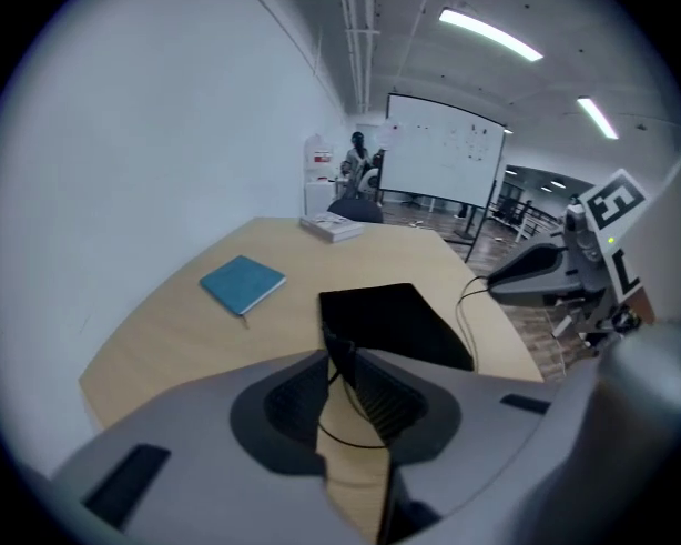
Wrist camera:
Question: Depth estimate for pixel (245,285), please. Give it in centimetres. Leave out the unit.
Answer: 36.4

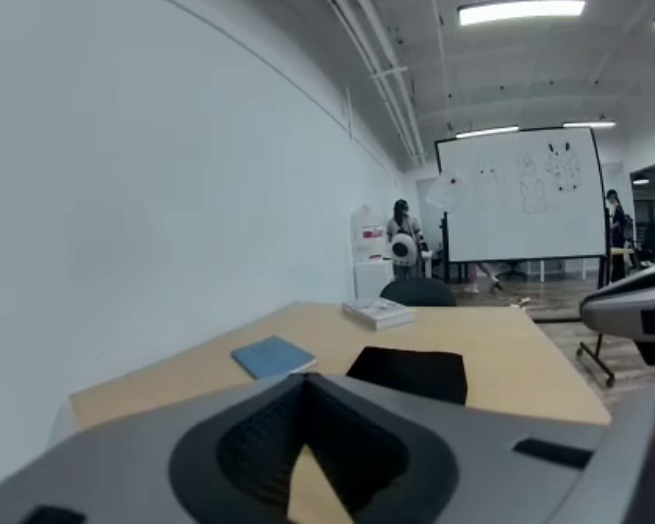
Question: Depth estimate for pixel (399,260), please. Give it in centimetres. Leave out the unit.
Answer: 251.6

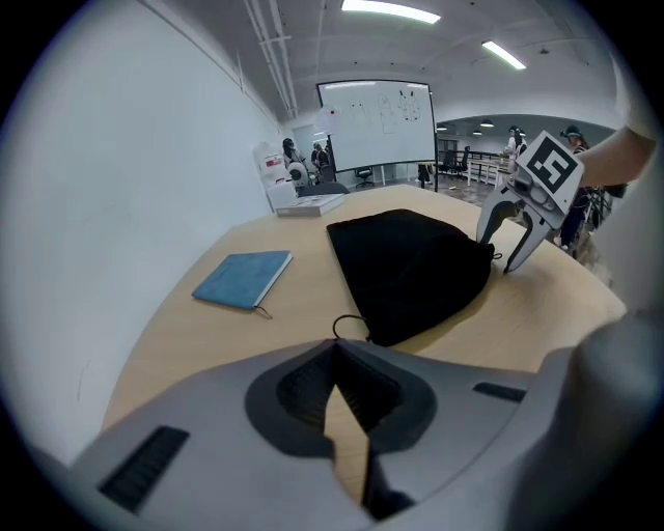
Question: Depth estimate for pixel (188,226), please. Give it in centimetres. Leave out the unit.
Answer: 45.7

